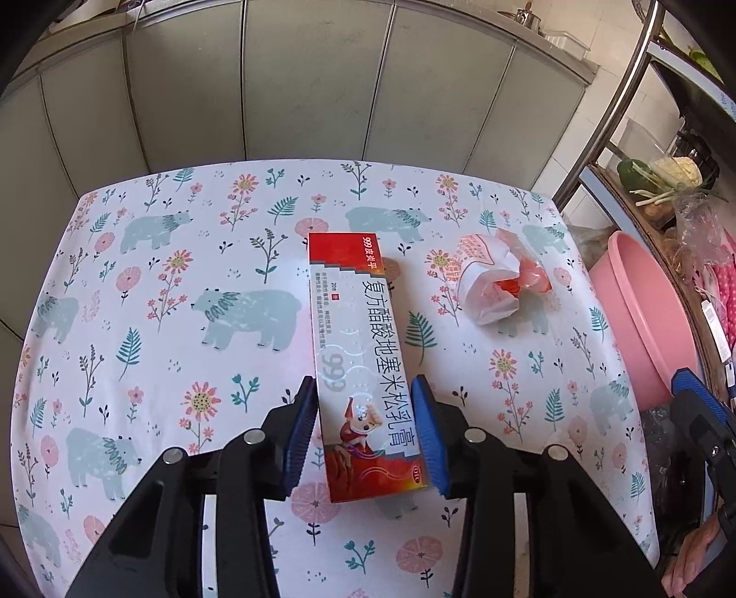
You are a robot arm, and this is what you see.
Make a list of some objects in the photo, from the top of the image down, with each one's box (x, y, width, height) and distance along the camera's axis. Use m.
1. clear plastic bag: [564, 216, 54, 54]; 0.489 m
2. crumpled plastic wrapper: [447, 229, 105, 96]; 0.143 m

